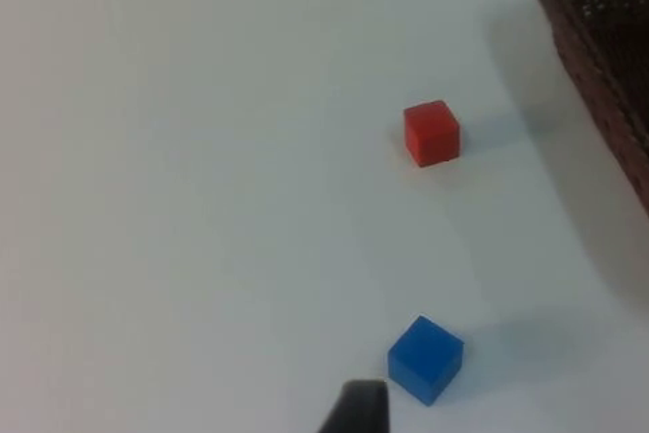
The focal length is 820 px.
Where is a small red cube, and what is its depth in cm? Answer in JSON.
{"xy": [430, 132], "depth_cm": 52.6}
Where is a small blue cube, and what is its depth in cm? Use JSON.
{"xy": [425, 358], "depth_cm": 42.0}
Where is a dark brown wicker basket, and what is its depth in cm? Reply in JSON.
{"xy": [621, 127], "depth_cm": 47.7}
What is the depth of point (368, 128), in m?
0.569
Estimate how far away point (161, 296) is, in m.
0.479
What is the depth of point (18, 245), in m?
0.507
